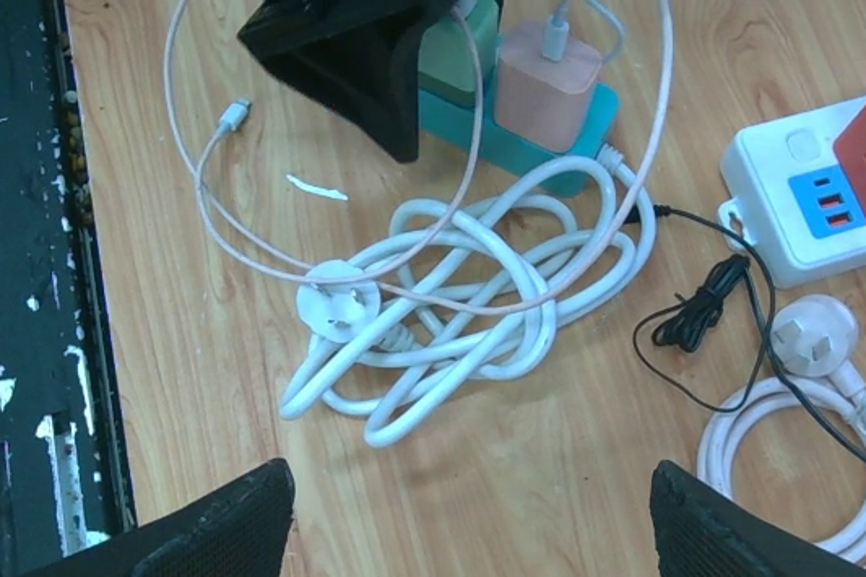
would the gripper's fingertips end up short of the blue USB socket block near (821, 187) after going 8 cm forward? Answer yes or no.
yes
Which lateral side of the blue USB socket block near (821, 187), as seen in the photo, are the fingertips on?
left
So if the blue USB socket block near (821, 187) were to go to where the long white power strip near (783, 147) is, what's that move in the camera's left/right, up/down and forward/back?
1.6 cm to the left / 2.1 cm up / 0.5 cm forward
